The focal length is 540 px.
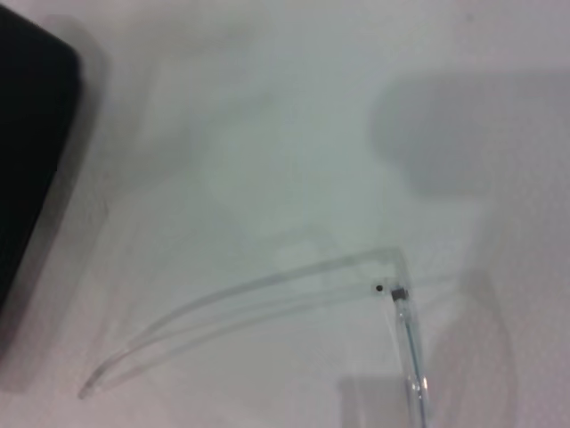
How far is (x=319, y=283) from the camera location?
23.1 cm

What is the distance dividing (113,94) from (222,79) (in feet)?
0.187

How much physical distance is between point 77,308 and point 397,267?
0.149 m

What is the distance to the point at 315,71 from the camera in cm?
25.0

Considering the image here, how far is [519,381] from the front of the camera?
208 mm

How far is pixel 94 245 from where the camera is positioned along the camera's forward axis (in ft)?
0.851

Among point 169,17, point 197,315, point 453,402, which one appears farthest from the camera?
point 169,17

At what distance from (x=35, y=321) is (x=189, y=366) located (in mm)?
81

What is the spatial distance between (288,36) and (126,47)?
0.083 m

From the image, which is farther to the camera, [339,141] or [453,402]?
[339,141]

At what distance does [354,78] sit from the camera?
0.806 feet

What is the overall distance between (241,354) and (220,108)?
0.114 m

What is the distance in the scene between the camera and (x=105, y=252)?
0.258m

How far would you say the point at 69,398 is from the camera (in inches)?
9.66

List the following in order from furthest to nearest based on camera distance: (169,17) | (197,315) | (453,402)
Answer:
(169,17) > (197,315) > (453,402)

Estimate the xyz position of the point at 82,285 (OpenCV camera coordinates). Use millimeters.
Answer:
(-98, 33, 256)

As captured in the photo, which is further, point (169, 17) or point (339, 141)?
point (169, 17)

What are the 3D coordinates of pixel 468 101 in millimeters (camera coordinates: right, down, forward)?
(77, -49, 234)

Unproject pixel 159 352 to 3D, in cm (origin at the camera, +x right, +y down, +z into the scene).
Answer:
(-5.8, 6.1, 24.0)

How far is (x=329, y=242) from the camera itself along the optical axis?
9.18 inches

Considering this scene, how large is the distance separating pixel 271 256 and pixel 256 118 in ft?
0.215

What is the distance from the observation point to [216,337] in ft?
0.767
